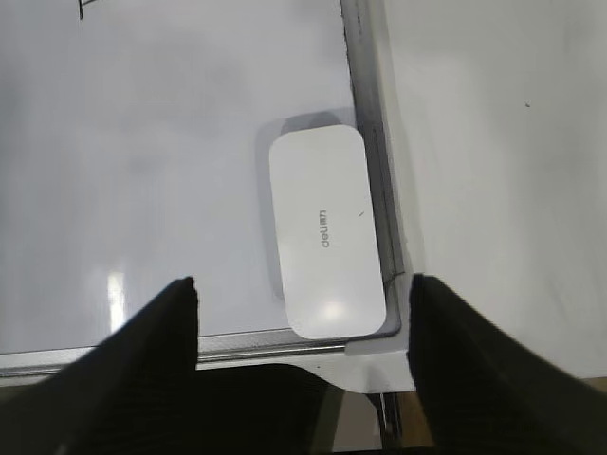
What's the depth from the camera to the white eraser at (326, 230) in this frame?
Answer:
Estimated at 11.2 in.
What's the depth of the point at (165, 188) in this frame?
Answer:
Estimated at 13.5 in.
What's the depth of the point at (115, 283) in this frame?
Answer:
Estimated at 13.6 in.
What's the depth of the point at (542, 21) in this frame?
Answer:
Estimated at 12.2 in.
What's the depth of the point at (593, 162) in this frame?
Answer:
Estimated at 11.8 in.
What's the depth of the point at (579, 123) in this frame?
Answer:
Estimated at 11.9 in.
